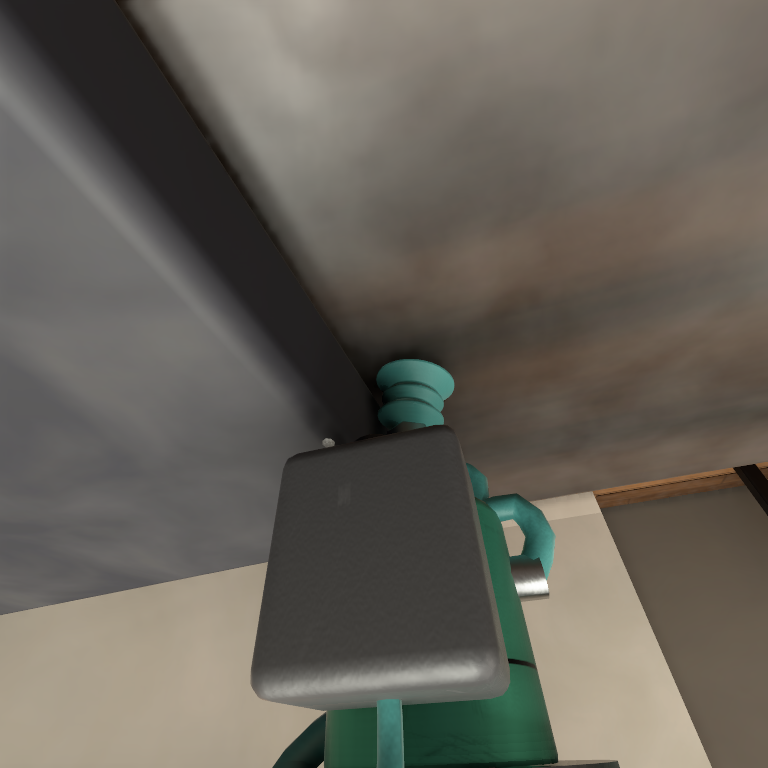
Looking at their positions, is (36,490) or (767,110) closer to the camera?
(767,110)

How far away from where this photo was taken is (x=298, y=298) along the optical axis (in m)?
0.093

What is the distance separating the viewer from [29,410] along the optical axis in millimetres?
82

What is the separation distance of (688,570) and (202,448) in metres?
2.179

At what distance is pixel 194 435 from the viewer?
9.0 centimetres

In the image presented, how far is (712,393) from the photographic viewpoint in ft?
0.464

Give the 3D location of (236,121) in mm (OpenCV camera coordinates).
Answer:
(-28, -50, 76)

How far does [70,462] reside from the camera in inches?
3.78

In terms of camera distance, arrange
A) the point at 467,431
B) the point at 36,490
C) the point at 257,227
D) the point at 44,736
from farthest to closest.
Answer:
the point at 44,736 > the point at 467,431 > the point at 36,490 > the point at 257,227

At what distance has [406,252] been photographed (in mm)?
97

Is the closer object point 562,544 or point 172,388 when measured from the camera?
point 172,388

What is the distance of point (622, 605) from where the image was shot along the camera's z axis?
1.496 m

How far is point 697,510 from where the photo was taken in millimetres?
1791

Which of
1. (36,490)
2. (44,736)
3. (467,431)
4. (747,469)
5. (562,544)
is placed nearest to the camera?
(36,490)

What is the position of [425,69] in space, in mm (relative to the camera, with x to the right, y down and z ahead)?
(7, -56, 72)

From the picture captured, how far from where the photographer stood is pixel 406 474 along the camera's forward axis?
2.42 inches

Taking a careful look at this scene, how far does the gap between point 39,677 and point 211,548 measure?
0.805 ft

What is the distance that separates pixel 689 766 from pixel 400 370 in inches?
71.73

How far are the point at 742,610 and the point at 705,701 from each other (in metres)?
0.370

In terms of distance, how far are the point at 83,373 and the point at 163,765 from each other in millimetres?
423

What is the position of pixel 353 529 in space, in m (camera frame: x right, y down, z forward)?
(-0.004, 0.021, 0.058)
